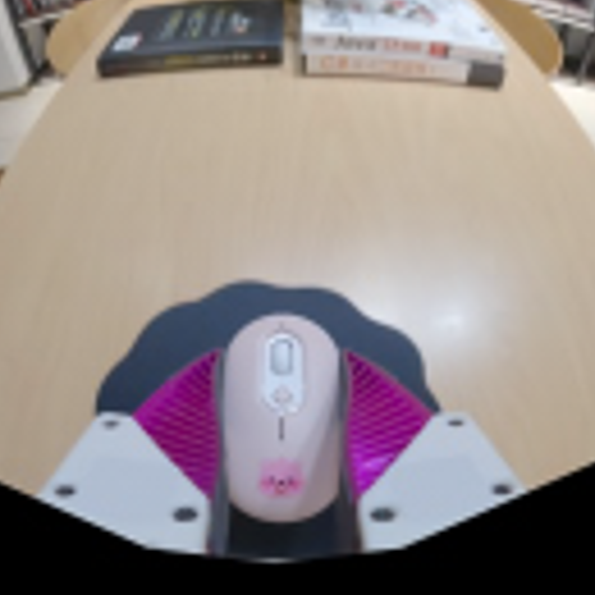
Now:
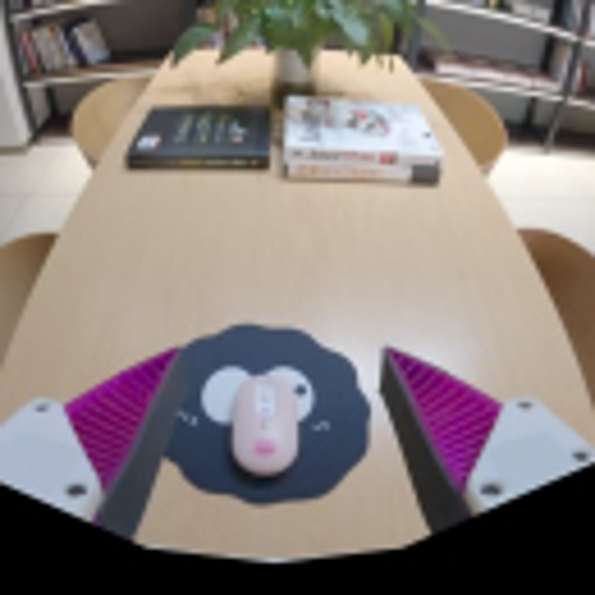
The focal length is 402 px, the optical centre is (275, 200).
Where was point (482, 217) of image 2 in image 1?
[560, 132]
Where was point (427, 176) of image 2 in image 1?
[489, 77]
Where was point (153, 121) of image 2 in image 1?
[135, 21]
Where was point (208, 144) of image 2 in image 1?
[201, 38]
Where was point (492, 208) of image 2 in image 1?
[568, 122]
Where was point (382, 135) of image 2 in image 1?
[427, 23]
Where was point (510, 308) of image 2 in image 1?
out of view
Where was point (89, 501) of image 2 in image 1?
on the gripper
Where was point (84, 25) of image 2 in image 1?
out of view
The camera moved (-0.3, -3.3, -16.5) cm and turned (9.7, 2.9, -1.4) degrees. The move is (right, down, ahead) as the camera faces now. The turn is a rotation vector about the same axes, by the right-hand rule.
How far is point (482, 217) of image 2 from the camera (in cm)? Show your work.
In image 1: (560, 132)
Lens distortion: too large to triangulate
Depth ~ 58.5 cm
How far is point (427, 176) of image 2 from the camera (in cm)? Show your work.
In image 1: (489, 77)
Lens distortion: too large to triangulate
Depth ~ 64.0 cm
